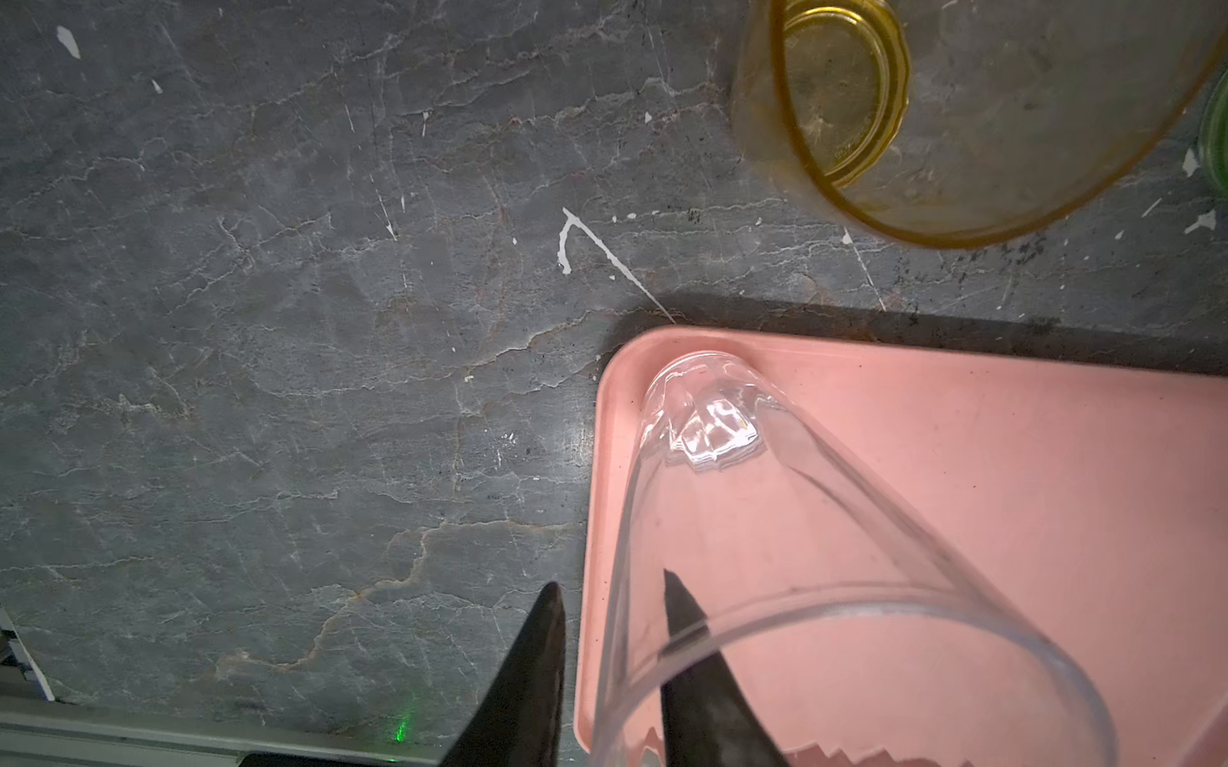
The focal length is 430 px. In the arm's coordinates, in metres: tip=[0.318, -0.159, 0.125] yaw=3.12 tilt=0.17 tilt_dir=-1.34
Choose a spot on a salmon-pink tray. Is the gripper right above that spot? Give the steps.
Salmon-pink tray: pixel (1059, 464)
Where the gripper would land: (610, 612)
Offset right in the picture ≈ 0.209 m
Offset up in the picture ≈ -0.026 m (measured parallel to the ground, though from here the point appears above the landing spot)
Picture right, in the arm's axes = (cos(yaw), sin(yaw)) = (cos(3.12), sin(3.12)) = (-1.000, 0.022)
Picture up, in the arm's axes = (-sin(yaw), cos(yaw)) = (-0.022, -1.000)
Move = offset right × picture right + offset up × picture up = 0.209 × (-1.000, 0.022) + (-0.026) × (-0.022, -1.000) = (-0.208, 0.031) m
New position = tip + move = (0.318, -0.159) + (-0.208, 0.031) = (0.110, -0.128) m
Distance to move = √((-0.208)² + 0.031²) = 0.210 m
Lined up (within 0.02 m)? 0.210 ≥ 0.02, so no
